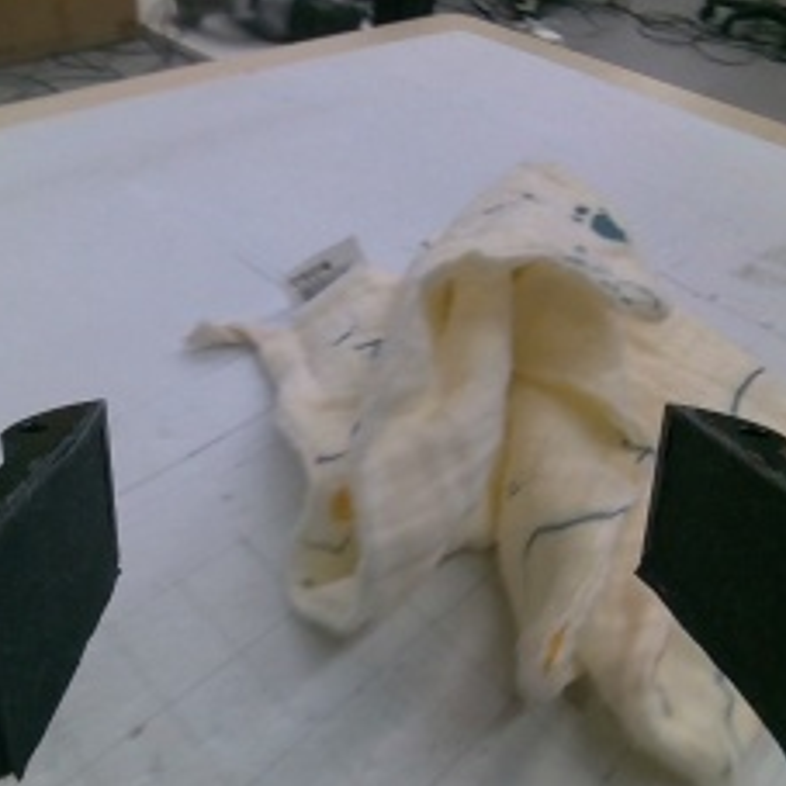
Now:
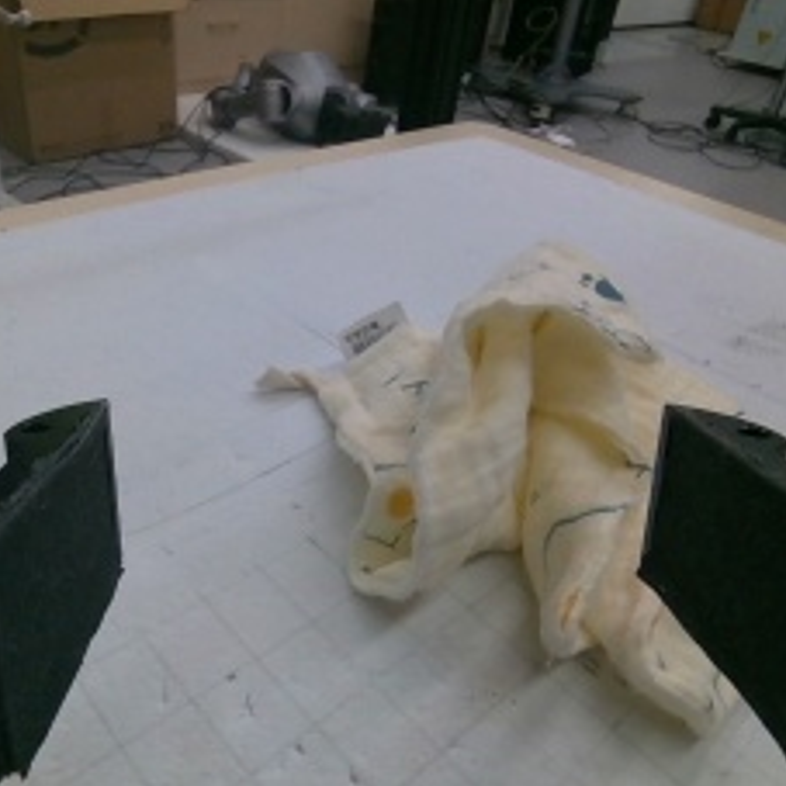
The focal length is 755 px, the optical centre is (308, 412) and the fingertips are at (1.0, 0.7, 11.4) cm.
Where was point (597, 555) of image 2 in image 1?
[589, 579]
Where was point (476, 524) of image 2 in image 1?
[437, 544]
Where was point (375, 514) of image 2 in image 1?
[317, 517]
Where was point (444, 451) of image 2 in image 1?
[398, 455]
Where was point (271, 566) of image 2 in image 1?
[193, 578]
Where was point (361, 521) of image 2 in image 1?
[301, 523]
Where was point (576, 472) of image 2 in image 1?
[564, 461]
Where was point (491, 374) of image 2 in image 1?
[459, 342]
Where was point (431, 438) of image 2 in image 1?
[380, 437]
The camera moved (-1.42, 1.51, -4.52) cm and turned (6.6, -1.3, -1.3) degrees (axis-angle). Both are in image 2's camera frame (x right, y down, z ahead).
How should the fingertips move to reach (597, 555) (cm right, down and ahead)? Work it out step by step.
In image 1: (589, 579)
Lens distortion: small
With the camera's turn undone = (589, 579) rotated by (-6.6, 1.3, 1.3) degrees = (614, 682)
Shift in y = 682 - 555 = 127 px
Pixels from centre = 682 - 412 = 270 px
Depth = (focal length · move down - pixels from centre · move ahead) / shift = (755 · 1.51 - 270 · (-4.52)) / 127 = (1140.05 - (-1220.4)) / 127 = 2360.45 / 127 = 18.6 cm
Right of the camera = (x - centre x) · depth / focal length = (597 - 308) · 18.6 / 755 = 7.1 cm
Down from the camera = (y - centre y) · depth / focal length = (555 - 412) · 18.6 / 755 = 3.5 cm
Offset = (right, down, depth) - fingertips = (7.1, 3.5, 18.6) - (1.0, 0.7, 11.4) = (6.1, 2.8, 7.2) cm
Between the fingers? no
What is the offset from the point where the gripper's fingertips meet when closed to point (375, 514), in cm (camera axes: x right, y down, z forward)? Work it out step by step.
In image 1: (317, 517)
Lens distortion: small
With the camera's turn undone = (317, 517) rotated by (-6.6, 1.3, 1.3) degrees = (331, 608)
Shift in y = 608 - 514 = 94 px
Pixels from centre = 608 - 412 = 196 px
Depth = (focal length · move down - pixels from centre · move ahead) / shift = (755 · 1.51 - 196 · (-4.52)) / 94 = (1140.05 - (-885.92)) / 94 = 2025.97 / 94 = 21.6 cm
Right of the camera = (x - centre x) · depth / focal length = (375 - 308) · 21.6 / 755 = 1.9 cm
Down from the camera = (y - centre y) · depth / focal length = (514 - 412) · 21.6 / 755 = 2.9 cm
Offset = (right, down, depth) - fingertips = (1.9, 2.9, 21.6) - (1.0, 0.7, 11.4) = (0.9, 2.2, 10.2) cm
Between the fingers? no
